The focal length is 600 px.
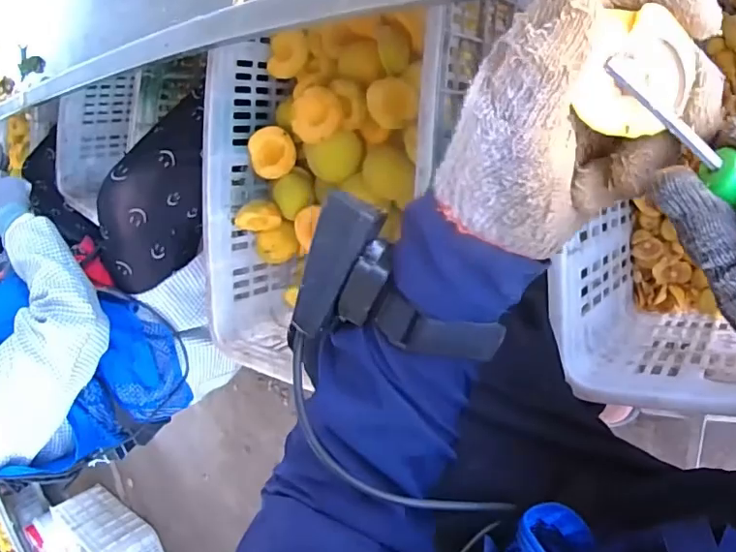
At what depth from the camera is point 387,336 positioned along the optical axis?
0.30 m

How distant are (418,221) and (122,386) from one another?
798 millimetres

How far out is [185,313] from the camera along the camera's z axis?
916 millimetres

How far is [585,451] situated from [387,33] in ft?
1.60

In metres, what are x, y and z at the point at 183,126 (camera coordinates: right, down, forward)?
(-0.267, -0.196, 0.785)

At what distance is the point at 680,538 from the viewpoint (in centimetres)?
26.0

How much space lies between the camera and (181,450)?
1636 millimetres

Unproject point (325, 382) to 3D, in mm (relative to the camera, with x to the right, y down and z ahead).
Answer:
(-26, 59, 339)

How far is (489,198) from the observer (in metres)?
0.23

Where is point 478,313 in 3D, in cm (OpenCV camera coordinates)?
(5.3, 1.8, 28.4)

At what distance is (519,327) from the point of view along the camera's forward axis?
1.375 feet

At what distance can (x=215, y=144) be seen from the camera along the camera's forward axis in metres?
0.77

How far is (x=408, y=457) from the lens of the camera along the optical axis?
12.45 inches

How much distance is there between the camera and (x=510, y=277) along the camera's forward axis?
0.28m

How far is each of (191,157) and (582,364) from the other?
574 mm
